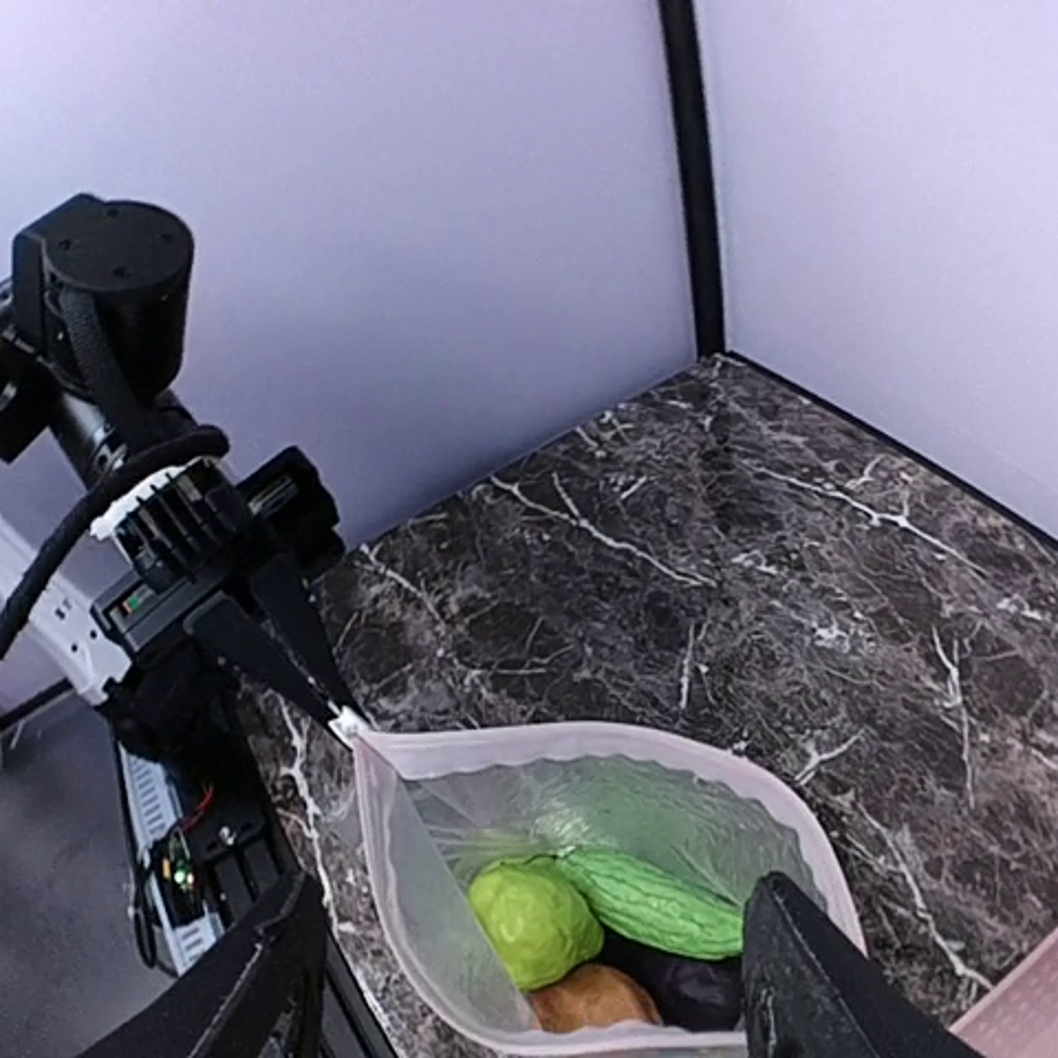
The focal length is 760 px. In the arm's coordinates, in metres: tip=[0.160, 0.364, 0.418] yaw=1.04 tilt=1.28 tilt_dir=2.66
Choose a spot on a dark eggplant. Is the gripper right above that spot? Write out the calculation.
Dark eggplant: pixel (706, 986)
Going straight down, the gripper lands: below the image
Gap right in the image ≈ 0.039 m
Gap up in the image ≈ 0.064 m
Image right, in the arm's axes = (cos(yaw), sin(yaw)) = (cos(1.04), sin(1.04)) = (0.506, 0.862)
Image up, in the arm's axes = (-sin(yaw), cos(yaw)) = (-0.862, 0.506)
Move = gap right × image right + gap up × image up = 0.039 × (0.506, 0.862) + 0.064 × (-0.862, 0.506) = (-0.035, 0.066) m
New position = tip + move = (0.160, 0.364) + (-0.035, 0.066) = (0.125, 0.430) m
Distance to move = √((-0.035)² + 0.066²) = 0.075 m
Lined up (within 0.02 m)? 0.075 ≥ 0.02, so no
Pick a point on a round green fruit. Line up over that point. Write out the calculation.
Round green fruit: pixel (536, 920)
Going straight down, the gripper lands: below the image
Gap right in the image ≈ -0.047 m
Gap up in the image ≈ 0.090 m
Image right, in the arm's axes = (cos(yaw), sin(yaw)) = (cos(1.04), sin(1.04)) = (0.506, 0.862)
Image up, in the arm's axes = (-sin(yaw), cos(yaw)) = (-0.862, 0.506)
Move = gap right × image right + gap up × image up = -0.047 × (0.506, 0.862) + 0.090 × (-0.862, 0.506) = (-0.101, 0.005) m
New position = tip + move = (0.160, 0.364) + (-0.101, 0.005) = (0.059, 0.369) m
Distance to move = √((-0.101)² + 0.005²) = 0.101 m
Lined up already (within 0.02 m)? 0.101 ≥ 0.02, so no
